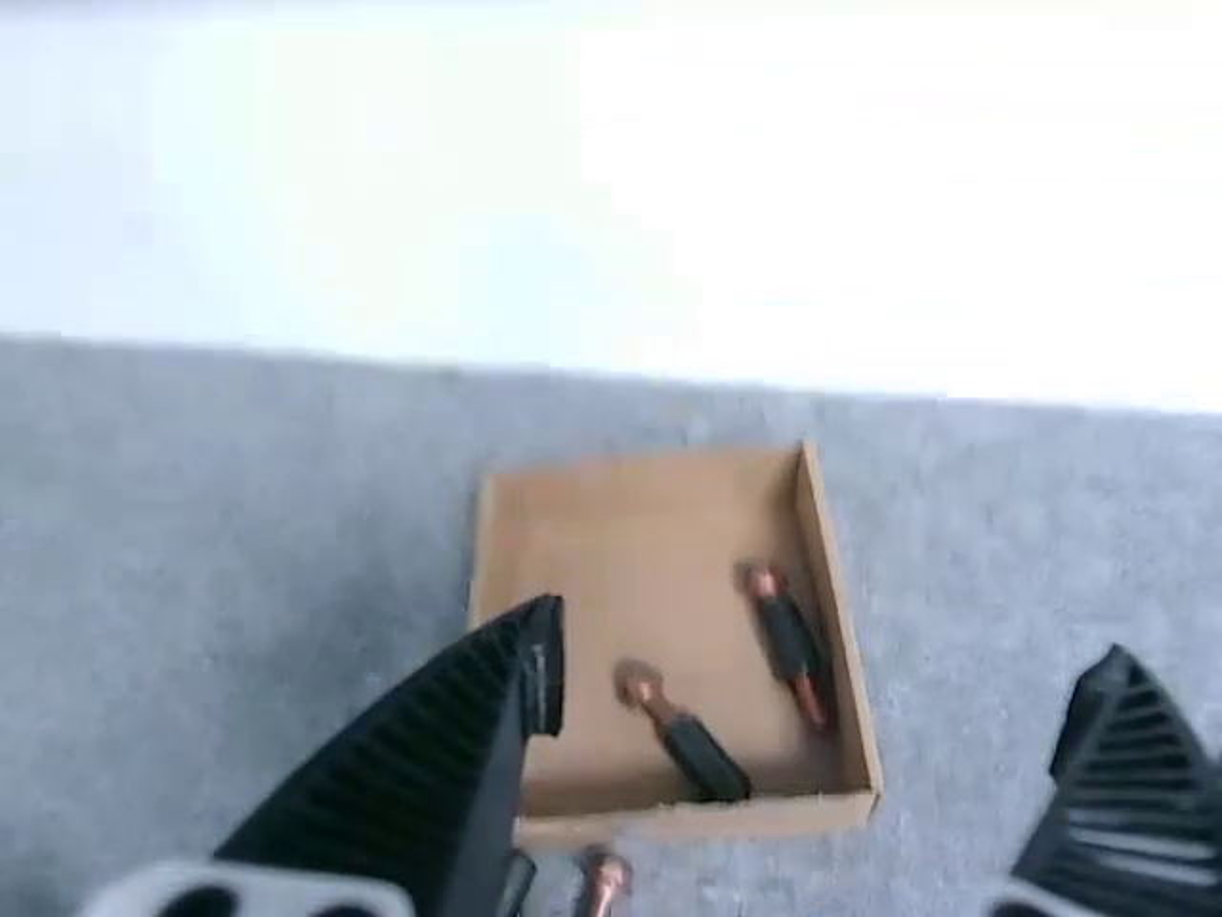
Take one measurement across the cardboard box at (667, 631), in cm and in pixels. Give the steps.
Actual size ≈ 15.9 cm
Endpoints: (643, 457), (696, 835)
Size in the image = √((696 - 643)² + (835 - 457)²) = 382 px
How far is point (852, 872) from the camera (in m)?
0.328
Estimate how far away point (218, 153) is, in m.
0.416
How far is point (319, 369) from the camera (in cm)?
52.4
